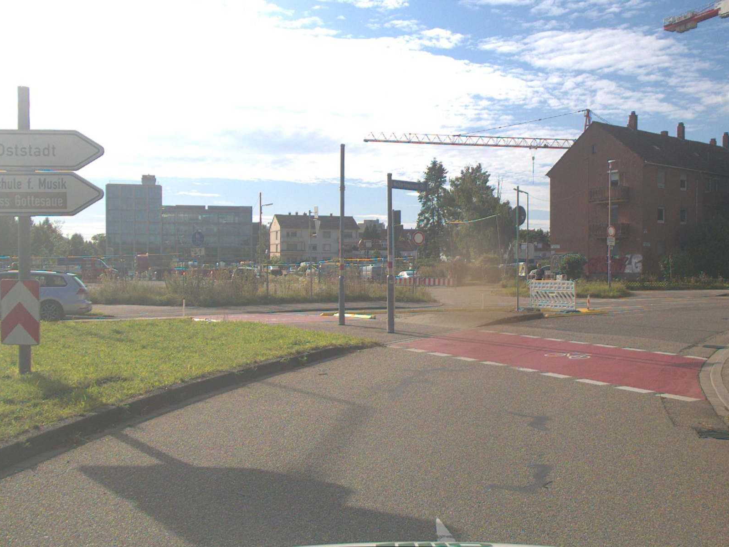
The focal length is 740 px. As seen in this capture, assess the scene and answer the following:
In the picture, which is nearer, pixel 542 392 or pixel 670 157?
pixel 542 392

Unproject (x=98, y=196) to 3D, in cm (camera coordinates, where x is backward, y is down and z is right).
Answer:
(-905, -89, -322)

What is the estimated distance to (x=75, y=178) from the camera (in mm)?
9075

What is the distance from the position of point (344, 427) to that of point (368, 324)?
480 inches

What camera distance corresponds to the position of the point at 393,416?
764 cm

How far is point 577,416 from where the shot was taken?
7684 millimetres

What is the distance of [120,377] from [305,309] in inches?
710

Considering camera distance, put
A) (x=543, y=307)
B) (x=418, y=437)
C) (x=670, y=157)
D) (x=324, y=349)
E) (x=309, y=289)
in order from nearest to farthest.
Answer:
(x=418, y=437) → (x=324, y=349) → (x=543, y=307) → (x=309, y=289) → (x=670, y=157)

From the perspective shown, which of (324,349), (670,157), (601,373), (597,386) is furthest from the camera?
(670,157)

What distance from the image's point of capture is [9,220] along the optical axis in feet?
30.6

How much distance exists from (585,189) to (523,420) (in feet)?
190

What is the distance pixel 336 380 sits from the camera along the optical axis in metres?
10.1

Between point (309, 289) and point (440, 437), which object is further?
point (309, 289)

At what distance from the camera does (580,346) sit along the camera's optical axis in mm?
14602

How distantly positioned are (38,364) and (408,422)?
4951 millimetres

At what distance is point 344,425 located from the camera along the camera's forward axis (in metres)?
7.22

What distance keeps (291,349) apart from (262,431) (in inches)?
206

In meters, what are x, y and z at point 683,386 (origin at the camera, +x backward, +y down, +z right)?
(-9.83, 1.46, 4.33)

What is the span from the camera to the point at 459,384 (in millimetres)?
9692

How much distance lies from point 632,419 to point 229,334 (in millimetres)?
9266

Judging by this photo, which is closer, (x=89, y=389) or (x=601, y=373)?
(x=89, y=389)

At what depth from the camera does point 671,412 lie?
316 inches

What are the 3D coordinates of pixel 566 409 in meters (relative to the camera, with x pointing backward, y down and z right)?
(-8.16, 1.45, 2.27)
